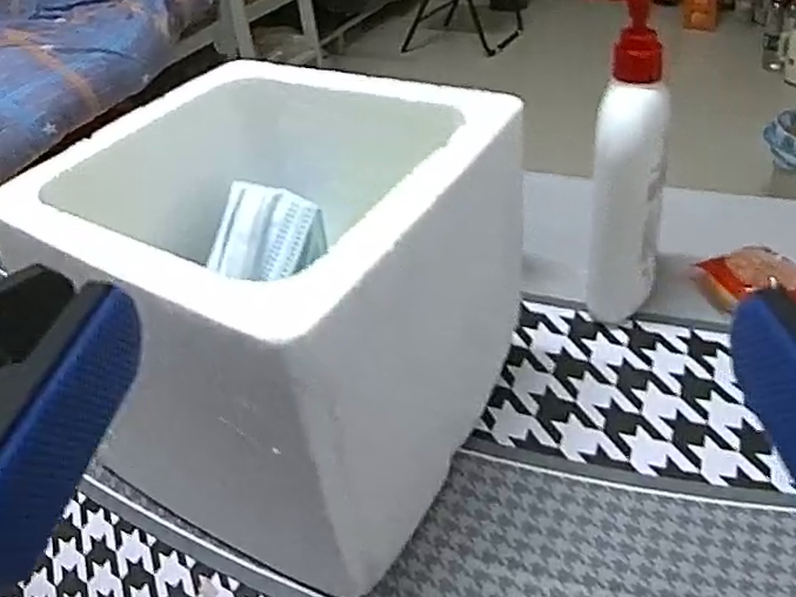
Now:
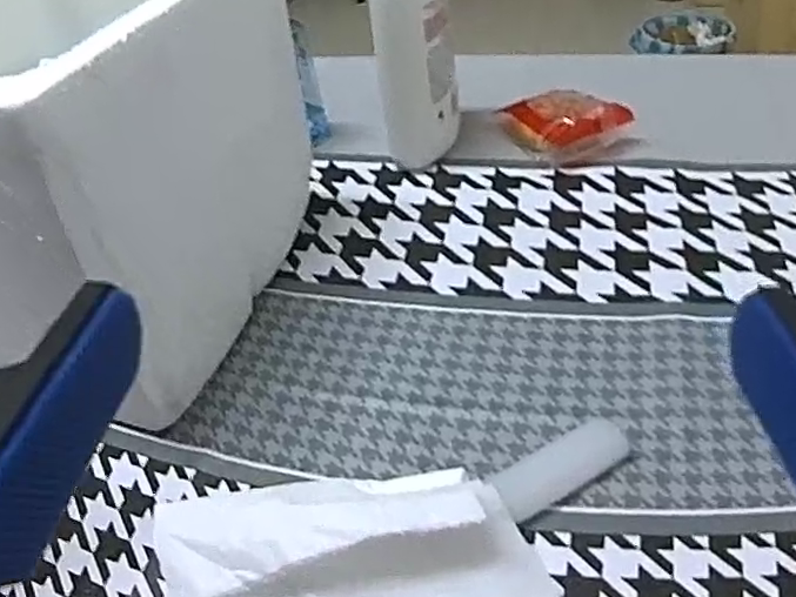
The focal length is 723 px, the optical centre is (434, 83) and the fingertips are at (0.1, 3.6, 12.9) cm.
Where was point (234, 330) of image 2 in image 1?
[430, 497]
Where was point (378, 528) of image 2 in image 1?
out of view
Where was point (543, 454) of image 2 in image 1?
out of view
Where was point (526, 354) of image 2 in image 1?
[722, 545]
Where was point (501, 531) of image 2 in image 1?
out of view
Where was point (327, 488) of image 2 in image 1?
out of view
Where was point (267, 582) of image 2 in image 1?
out of view
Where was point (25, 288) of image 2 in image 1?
[236, 475]
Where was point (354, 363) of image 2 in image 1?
[554, 543]
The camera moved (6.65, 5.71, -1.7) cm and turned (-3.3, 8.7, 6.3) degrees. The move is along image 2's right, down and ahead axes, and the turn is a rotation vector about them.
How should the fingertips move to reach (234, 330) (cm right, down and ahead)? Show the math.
Match in image 1: (430, 497)
Lens distortion: too large to triangulate
Depth ~ 31.2 cm
Right of the camera ~ -9.3 cm
Down from the camera ~ 11.5 cm
Offset = (right, down, depth) - fingertips = (-9.3, 11.5, 31.2) - (0.1, 3.6, 12.9) = (-9.4, 7.9, 18.3) cm
If I closed now, would that point be between the fingertips? no
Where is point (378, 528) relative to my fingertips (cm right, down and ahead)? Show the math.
Match in image 1: out of view, so can't triangulate
Depth ~ 18.2 cm
Right of the camera ~ -1.7 cm
Down from the camera ~ 13.0 cm
Offset = (right, down, depth) - fingertips = (-1.7, 13.0, 18.2) - (0.1, 3.6, 12.9) = (-1.8, 9.4, 5.3) cm
If I closed now, would that point be between the fingertips? no
